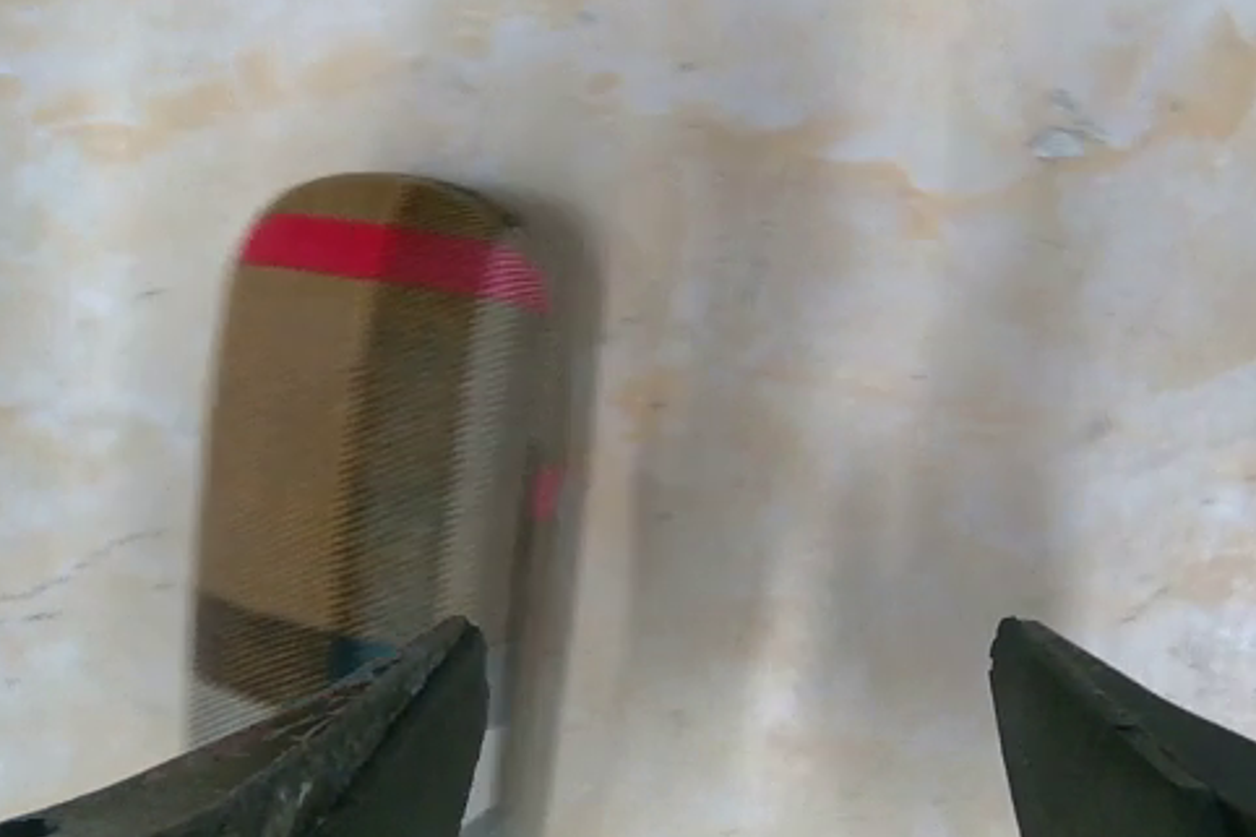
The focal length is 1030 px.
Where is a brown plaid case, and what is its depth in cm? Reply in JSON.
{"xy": [381, 475], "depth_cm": 16.7}
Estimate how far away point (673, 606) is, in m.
0.20
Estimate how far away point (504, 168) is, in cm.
19.5
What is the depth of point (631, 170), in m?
0.19
